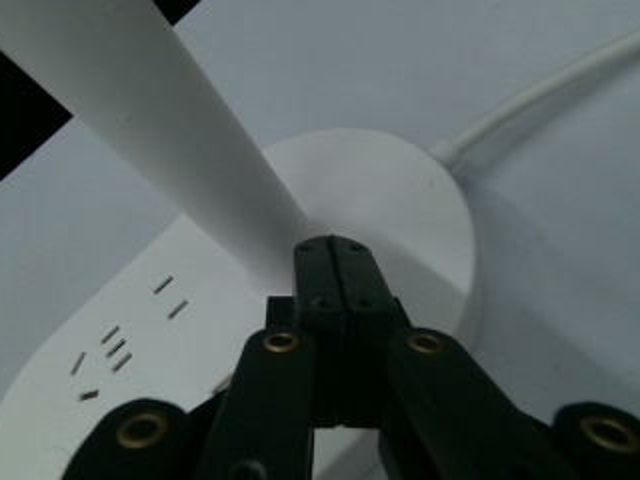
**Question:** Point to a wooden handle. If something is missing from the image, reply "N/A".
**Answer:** N/A

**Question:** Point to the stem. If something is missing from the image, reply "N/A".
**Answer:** [161, 129]

